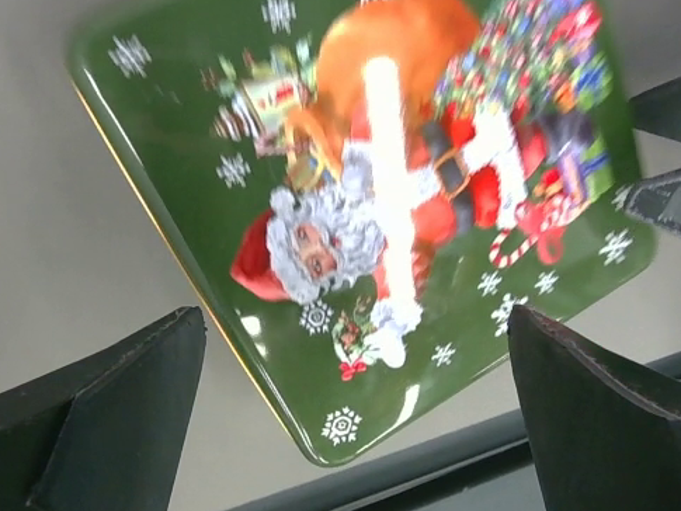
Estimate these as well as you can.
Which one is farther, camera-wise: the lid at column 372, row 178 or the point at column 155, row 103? the lid at column 372, row 178
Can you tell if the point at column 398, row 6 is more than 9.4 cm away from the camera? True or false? true
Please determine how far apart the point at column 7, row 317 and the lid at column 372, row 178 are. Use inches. roughly 5.9 in
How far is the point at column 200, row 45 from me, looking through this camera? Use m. roughly 0.148 m
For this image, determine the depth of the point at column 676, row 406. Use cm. roughly 8.0 cm
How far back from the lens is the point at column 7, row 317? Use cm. roughly 21.1 cm
